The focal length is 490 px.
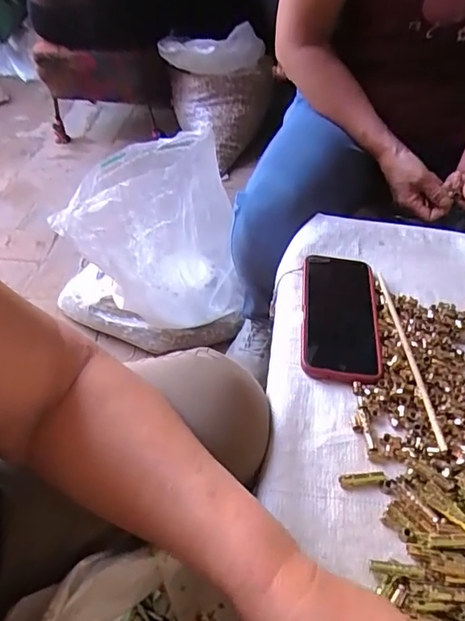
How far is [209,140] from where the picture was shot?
32.66 inches

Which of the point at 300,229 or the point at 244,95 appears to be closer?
the point at 300,229

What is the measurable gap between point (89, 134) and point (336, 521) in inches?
49.41

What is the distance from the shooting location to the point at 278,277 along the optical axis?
1.915 feet

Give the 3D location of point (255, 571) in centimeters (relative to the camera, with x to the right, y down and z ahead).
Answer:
(1.4, 15.4, 29.0)

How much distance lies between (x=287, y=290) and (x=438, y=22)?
0.402 m

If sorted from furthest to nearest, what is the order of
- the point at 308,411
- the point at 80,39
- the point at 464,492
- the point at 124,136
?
the point at 124,136
the point at 80,39
the point at 308,411
the point at 464,492

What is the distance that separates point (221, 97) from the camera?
3.884 feet

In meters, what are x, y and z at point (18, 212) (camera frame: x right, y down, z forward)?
(-0.529, -0.242, 1.214)

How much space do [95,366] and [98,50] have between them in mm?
960

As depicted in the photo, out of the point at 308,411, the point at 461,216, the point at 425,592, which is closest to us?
the point at 425,592

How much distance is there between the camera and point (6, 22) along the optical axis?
1378 millimetres

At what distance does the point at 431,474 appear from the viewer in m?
0.415

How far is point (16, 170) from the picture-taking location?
4.158 ft

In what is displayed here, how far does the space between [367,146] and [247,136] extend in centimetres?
59.6

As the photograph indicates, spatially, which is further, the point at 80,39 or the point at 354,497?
the point at 80,39

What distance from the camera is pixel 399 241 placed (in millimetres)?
608

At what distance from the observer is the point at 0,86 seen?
1412 mm

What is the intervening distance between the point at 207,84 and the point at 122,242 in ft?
2.037

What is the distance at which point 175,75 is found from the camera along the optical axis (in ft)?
3.920

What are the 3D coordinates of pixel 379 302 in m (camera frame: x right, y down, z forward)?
(0.161, -0.009, 0.537)

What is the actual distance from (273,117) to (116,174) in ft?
1.681

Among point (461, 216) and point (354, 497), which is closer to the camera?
point (354, 497)
